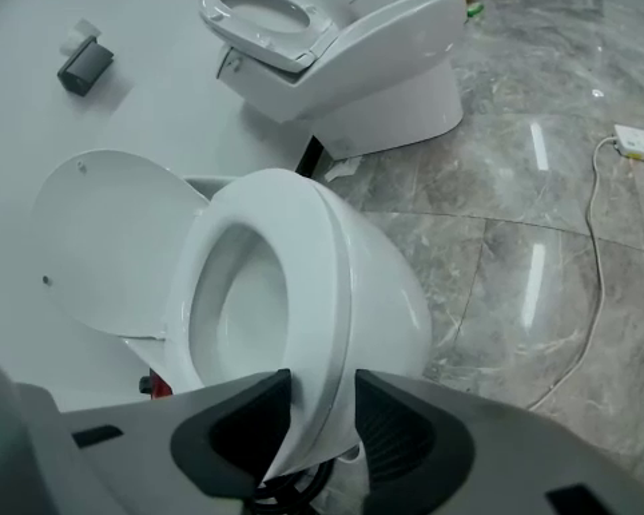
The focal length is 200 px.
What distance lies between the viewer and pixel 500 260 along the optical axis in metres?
0.345

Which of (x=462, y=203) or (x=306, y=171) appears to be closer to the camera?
(x=462, y=203)

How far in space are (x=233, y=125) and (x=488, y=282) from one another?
1011 millimetres

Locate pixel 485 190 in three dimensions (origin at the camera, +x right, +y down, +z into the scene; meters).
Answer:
(0.410, -0.178, 0.413)

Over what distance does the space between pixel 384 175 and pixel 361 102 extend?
0.257 m

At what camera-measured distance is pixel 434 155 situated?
0.549 meters

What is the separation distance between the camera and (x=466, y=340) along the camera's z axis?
1.107ft

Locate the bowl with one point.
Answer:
[396, 315]

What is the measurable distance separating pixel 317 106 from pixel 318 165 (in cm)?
41.3

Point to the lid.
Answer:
(94, 249)

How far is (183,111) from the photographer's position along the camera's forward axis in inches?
23.14

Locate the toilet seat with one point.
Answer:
(310, 274)

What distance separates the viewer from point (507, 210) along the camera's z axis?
363 millimetres

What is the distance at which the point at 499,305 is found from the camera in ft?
1.044

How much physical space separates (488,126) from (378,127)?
358mm

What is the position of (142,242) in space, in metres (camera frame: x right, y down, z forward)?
(-0.366, -0.038, 0.331)

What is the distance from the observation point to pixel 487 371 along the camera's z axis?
286mm

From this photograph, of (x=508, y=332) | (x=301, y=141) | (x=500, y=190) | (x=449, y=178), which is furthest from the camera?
(x=301, y=141)

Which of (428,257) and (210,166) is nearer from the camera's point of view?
(428,257)

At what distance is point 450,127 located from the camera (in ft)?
1.728
